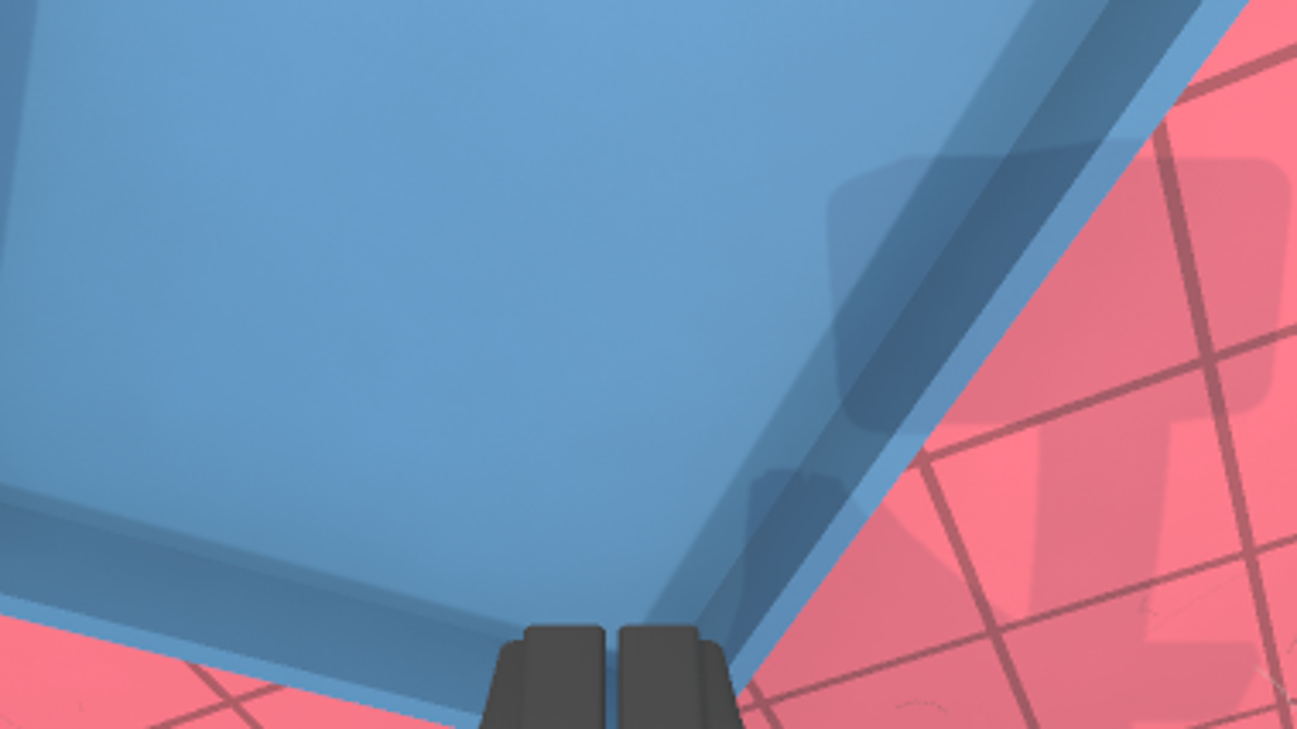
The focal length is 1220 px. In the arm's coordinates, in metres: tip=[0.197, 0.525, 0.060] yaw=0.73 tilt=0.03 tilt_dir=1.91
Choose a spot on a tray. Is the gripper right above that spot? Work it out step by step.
Tray: pixel (538, 70)
Where the gripper would land: (601, 131)
Error right in the image ≈ -0.009 m
Error up in the image ≈ 0.009 m
Image right, in the arm's axes = (cos(yaw), sin(yaw)) = (cos(0.73), sin(0.73)) = (0.745, 0.667)
Image up, in the arm's axes = (-sin(yaw), cos(yaw)) = (-0.667, 0.745)
Move = error right · image right + error up · image up = -0.009 · (0.745, 0.667) + 0.009 · (-0.667, 0.745) = (-0.013, 0.001) m
Target = tip + move = (0.197, 0.525) + (-0.013, 0.001) = (0.184, 0.526) m
Length of the move = √((-0.013)² + 0.001²) = 0.013 m
Lined up (within 0.02 m)? 0.013 < 0.02, so yes
